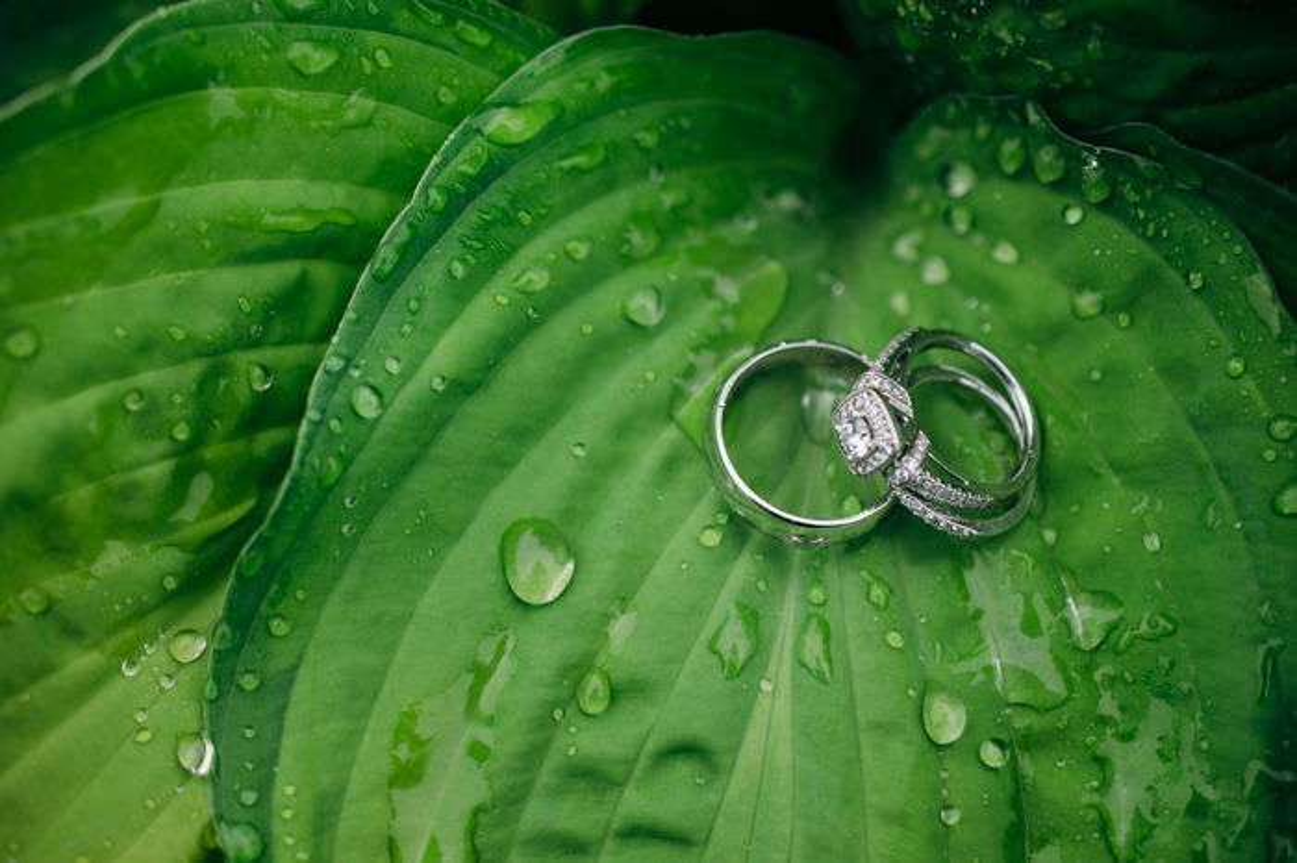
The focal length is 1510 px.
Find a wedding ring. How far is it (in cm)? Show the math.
Position in the image: (743, 489)
Edge pixels: (773, 345), (799, 543)
Apparent span = √((799 - 773)² + (543 - 345)²) = 200 px
True span ≈ 2.1 cm
Distance from the camera = focal length · true span / apparent span = 1510 · 2.1 / 200 = 15.9 cm
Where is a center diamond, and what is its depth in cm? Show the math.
Position in the image: (871, 423)
Edge pixels: (860, 475), (881, 375)
Apparent span = √((881 - 860)² + (475 - 375)²) = 102 px
True span ≈ 1.1 cm
Distance from the camera = focal length · true span / apparent span = 1510 · 1.1 / 102 = 16.3 cm
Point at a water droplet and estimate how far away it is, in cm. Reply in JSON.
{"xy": [536, 560], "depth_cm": 15.2}
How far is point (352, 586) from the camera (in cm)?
14.7
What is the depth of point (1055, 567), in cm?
15.6
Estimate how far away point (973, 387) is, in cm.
16.5
